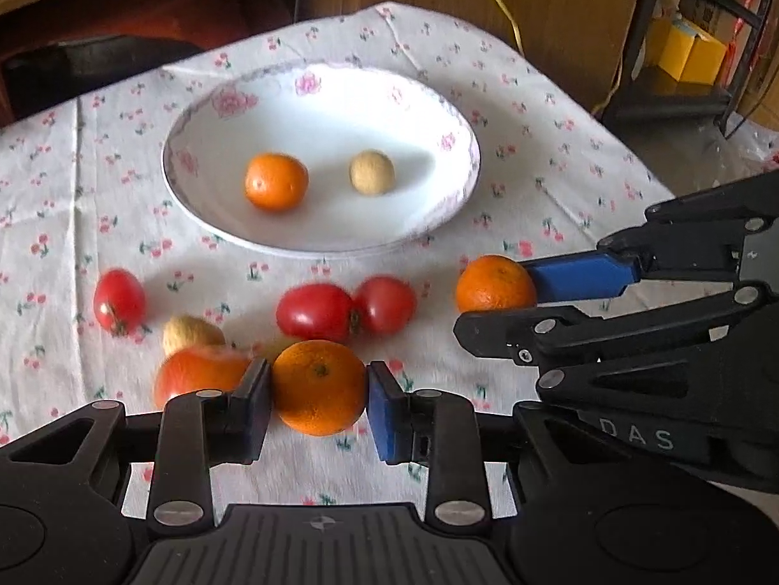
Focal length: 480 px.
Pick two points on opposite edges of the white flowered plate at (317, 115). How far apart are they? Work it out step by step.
Actual span ≈ 17.7 cm
Edges: (162, 156), (478, 165)
Span in pixels = √((478 - 162)² + (165 - 156)²) = 316 px
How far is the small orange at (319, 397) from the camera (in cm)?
15.0
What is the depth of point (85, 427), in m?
0.084
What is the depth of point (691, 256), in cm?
12.7
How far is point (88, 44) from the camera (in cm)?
39.2
